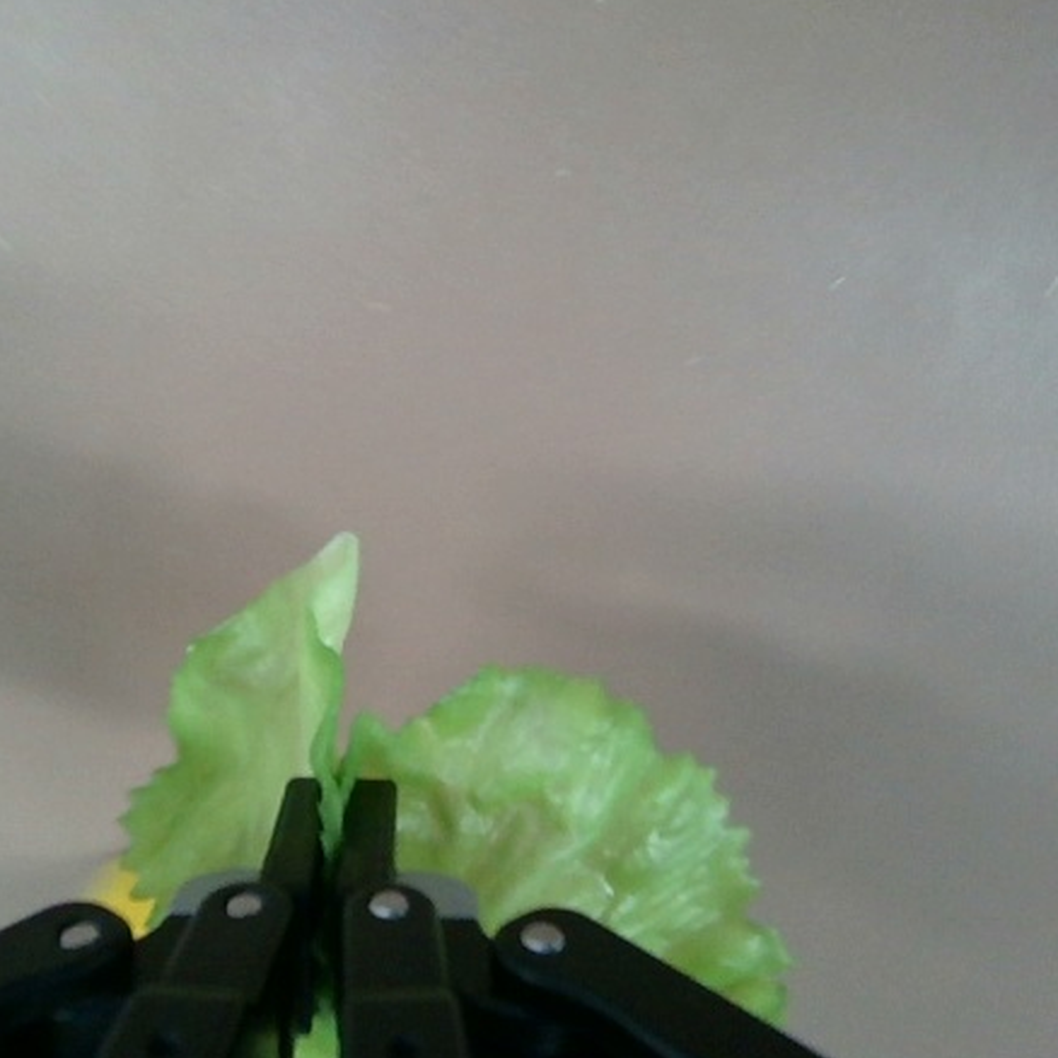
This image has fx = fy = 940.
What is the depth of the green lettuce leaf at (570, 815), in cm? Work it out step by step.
Physical span ~ 8.0 cm
Edges: (350, 745), (746, 871)
Span in the image = sqrt((746 - 350)**2 + (871 - 745)**2) = 416 px
Depth = focal length * physical span / span in the image = 940 * 8.0 / 416 = 18.1 cm
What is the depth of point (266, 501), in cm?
35.9
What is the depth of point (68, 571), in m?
0.372
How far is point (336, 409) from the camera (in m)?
0.348
